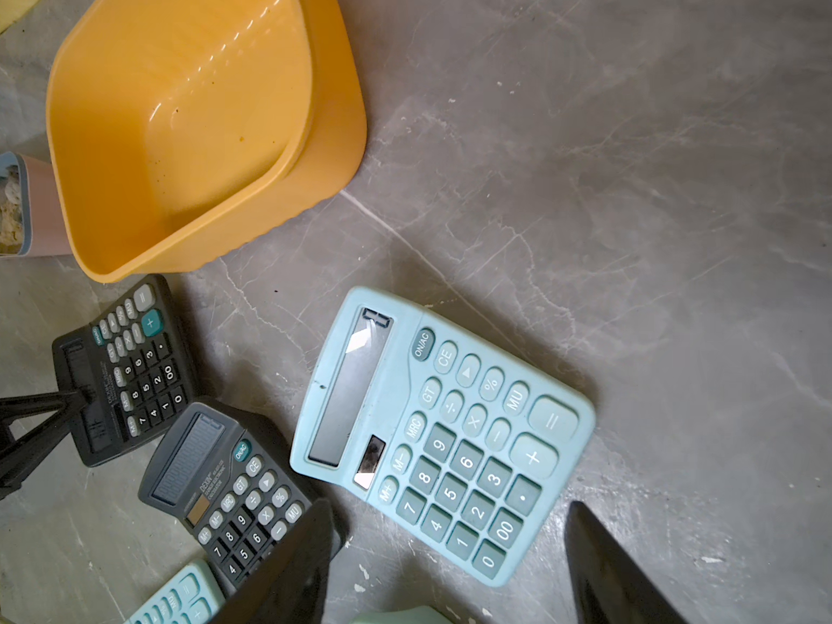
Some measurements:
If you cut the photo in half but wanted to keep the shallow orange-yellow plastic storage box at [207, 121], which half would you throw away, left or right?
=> Right
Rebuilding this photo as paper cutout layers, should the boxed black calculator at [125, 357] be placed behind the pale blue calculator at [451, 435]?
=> Yes
